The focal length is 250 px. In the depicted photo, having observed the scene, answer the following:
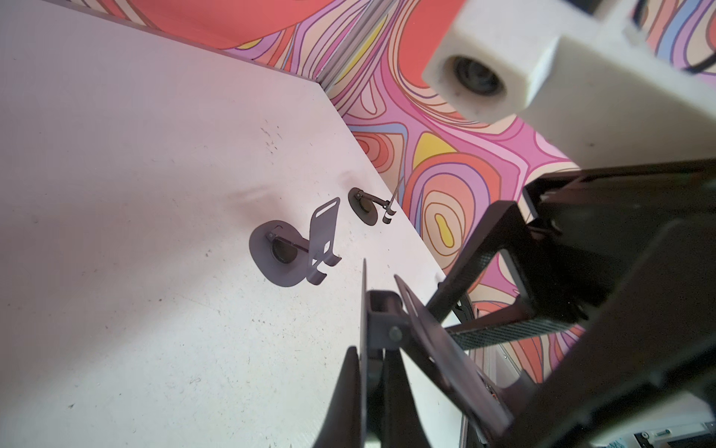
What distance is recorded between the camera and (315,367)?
27.3 cm

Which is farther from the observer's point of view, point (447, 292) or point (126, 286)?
point (126, 286)

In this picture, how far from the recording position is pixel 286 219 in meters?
0.351

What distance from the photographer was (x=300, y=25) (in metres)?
0.537

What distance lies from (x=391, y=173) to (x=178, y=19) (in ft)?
1.715

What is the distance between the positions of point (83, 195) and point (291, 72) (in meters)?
0.543

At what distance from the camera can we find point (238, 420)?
0.667ft

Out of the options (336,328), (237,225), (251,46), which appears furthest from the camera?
(251,46)

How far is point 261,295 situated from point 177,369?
0.298 ft

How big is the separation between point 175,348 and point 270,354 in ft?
0.265

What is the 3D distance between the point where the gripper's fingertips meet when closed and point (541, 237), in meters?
0.103

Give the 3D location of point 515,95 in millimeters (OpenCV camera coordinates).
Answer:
(46, -35, 74)

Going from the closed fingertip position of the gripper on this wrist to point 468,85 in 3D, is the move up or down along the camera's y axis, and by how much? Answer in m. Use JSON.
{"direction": "up", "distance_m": 0.095}

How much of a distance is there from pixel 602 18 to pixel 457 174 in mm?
595

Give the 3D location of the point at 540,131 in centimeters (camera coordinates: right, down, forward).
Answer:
(7.3, -3.4, 10.2)

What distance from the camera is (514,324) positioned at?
12.6 cm

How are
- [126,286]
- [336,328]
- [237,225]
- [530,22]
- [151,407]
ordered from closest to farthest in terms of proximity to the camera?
[530,22], [151,407], [126,286], [237,225], [336,328]

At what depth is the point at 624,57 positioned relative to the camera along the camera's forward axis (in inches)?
2.58

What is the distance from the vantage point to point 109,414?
0.521 feet

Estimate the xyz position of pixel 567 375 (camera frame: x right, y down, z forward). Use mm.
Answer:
(51, 35, 61)

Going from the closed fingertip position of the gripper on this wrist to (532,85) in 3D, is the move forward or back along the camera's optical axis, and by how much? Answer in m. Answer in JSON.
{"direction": "back", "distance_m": 0.026}

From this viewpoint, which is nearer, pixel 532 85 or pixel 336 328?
pixel 532 85

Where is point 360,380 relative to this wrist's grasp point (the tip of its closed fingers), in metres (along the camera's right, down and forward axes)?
(0.000, -0.004, -0.019)

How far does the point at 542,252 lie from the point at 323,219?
0.196m

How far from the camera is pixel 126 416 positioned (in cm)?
16.3

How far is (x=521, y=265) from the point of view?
123mm

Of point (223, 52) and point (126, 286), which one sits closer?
point (126, 286)
